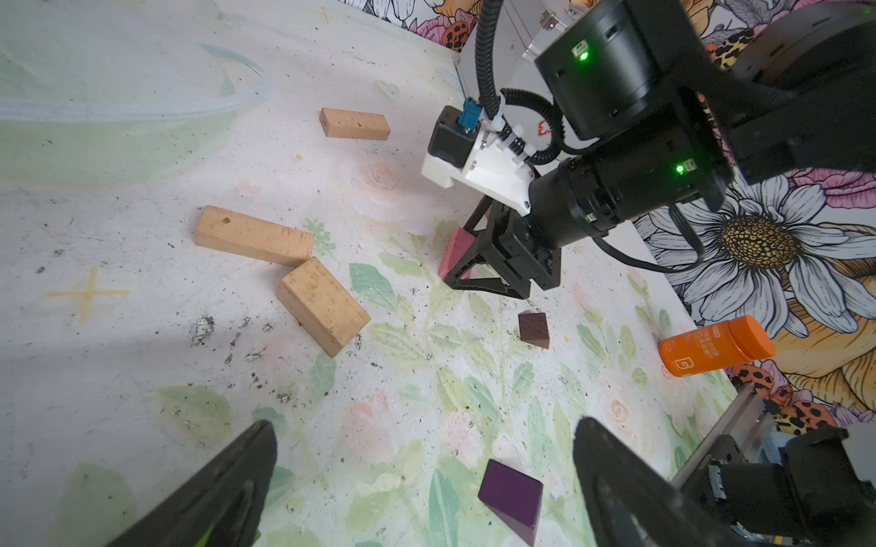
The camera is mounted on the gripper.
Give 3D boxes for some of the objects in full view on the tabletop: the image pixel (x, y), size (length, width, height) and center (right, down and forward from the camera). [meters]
wooden block: [326, 310]; [0.059, 0.031, 0.030]; [-0.085, 0.026, 0.221] m
purple block: [514, 496]; [0.041, 0.030, 0.030]; [0.056, 0.156, 0.237] m

